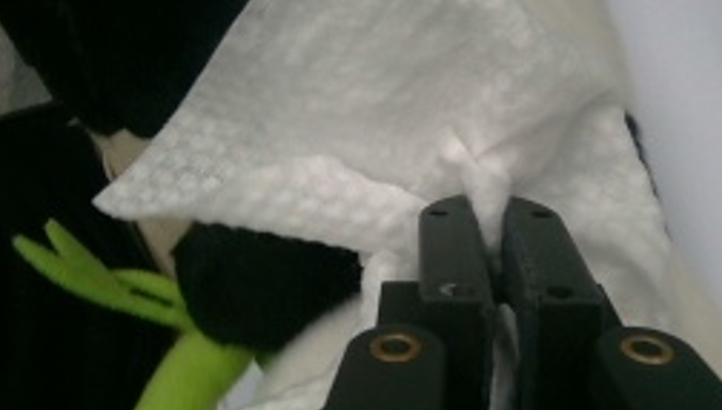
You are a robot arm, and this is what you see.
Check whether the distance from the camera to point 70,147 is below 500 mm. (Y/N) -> Y.
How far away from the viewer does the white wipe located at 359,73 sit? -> 12.1 cm.
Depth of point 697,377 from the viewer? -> 6.2 cm.
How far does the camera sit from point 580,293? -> 7.4 cm.
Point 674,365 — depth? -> 6.4 cm.
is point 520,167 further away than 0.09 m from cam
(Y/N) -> Y.
